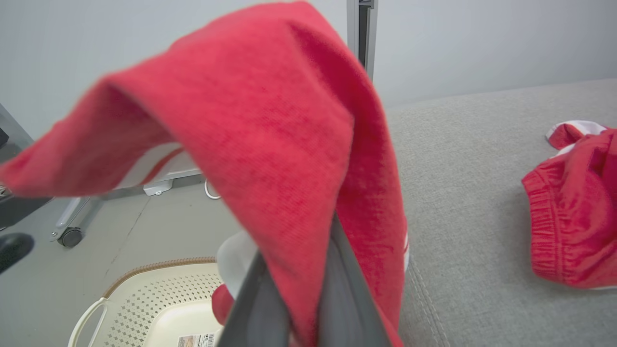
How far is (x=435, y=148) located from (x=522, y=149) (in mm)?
97

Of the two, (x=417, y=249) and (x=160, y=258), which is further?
(x=160, y=258)

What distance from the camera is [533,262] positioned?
0.162 metres

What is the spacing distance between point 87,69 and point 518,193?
0.880m

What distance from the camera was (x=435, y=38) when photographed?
24.29 inches

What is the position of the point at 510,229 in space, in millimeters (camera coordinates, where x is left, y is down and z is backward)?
(-185, 52, -205)

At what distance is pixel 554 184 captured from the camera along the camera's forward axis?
0.172 meters

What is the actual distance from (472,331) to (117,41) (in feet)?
2.637

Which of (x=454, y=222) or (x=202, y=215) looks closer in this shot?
(x=454, y=222)

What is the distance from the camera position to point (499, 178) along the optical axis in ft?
0.817

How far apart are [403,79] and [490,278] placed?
2.071ft

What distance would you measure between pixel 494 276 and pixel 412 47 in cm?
62.7

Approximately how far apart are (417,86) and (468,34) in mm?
177

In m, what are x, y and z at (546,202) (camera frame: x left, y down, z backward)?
(-0.181, 0.023, -0.168)

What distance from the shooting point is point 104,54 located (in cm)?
54.8

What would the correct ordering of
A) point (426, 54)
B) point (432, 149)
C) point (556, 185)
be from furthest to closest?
point (426, 54)
point (432, 149)
point (556, 185)

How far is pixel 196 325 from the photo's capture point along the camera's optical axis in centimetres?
49.9

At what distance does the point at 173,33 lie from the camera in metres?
0.542

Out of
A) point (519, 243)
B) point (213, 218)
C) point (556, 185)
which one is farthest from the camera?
point (213, 218)

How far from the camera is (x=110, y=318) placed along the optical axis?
1.378ft

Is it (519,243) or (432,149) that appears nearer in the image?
(519,243)

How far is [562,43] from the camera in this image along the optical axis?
64.5 centimetres

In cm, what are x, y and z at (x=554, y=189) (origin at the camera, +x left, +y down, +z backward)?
(-18.9, 1.4, -16.9)
